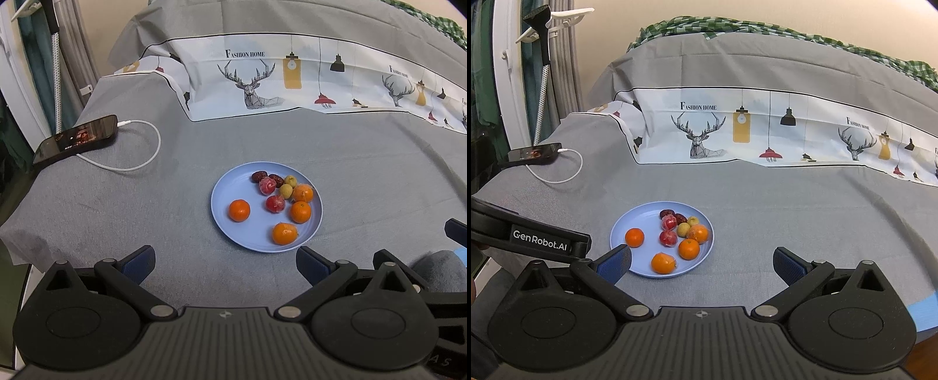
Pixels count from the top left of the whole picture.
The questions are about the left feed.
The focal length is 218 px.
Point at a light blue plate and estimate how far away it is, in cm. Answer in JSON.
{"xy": [224, 193], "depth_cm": 39.9}
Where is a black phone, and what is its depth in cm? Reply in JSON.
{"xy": [76, 141], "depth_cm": 27.1}
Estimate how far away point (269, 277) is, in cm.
31.0
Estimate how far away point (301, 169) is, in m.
0.451
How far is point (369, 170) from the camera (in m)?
0.439
